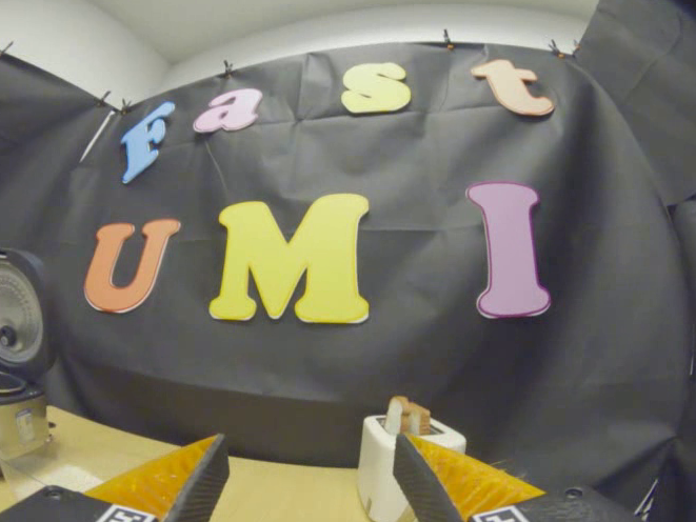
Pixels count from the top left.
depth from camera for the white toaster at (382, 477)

380 mm

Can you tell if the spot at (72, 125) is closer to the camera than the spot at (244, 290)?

no

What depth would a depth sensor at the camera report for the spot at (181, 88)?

1169 mm

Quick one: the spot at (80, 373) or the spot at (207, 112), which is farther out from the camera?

the spot at (207, 112)

